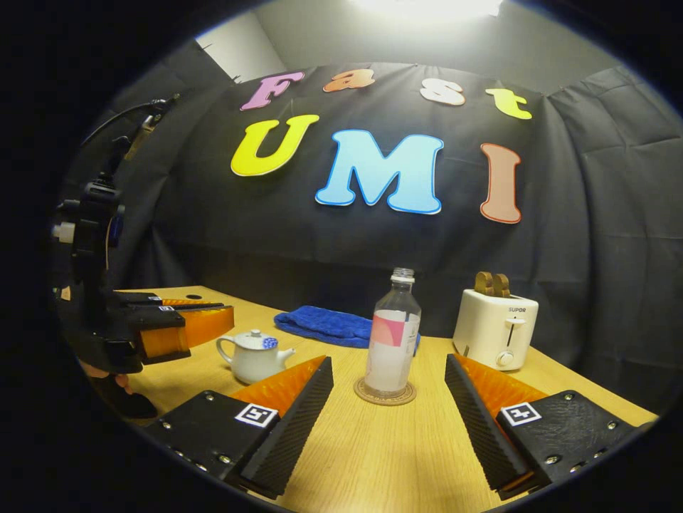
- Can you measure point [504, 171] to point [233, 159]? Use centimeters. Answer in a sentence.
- My estimate is 92.8 centimeters.
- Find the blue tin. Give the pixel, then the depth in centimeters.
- I don't see the blue tin anywhere in the frame.
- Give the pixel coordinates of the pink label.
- [393, 335]
